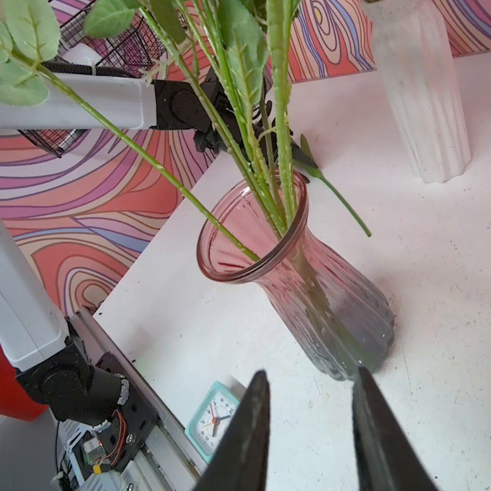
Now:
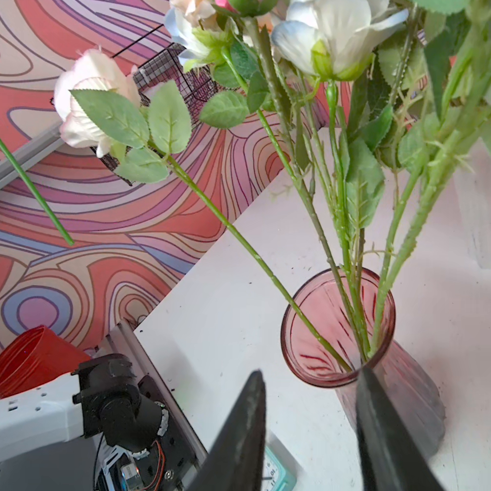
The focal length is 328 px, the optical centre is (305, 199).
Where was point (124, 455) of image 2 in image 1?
[87, 432]
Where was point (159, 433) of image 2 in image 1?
[120, 402]
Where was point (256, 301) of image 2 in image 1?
hidden
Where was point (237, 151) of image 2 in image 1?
hidden
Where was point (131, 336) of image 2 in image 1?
[90, 320]
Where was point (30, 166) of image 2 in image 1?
out of view
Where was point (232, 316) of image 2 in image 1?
[189, 279]
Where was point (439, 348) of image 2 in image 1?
[389, 263]
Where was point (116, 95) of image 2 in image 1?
out of view
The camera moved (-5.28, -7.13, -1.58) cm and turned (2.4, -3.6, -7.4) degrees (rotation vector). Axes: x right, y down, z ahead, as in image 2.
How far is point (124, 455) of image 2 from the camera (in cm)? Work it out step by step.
Same point in image 1: (87, 432)
Lens distortion: small, but non-square pixels can throw off triangulation
Estimated depth ≈ 50.5 cm
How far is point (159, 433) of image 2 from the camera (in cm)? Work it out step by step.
Same point in image 1: (120, 402)
Lens distortion: small, but non-square pixels can throw off triangulation
Estimated depth ≈ 49.2 cm
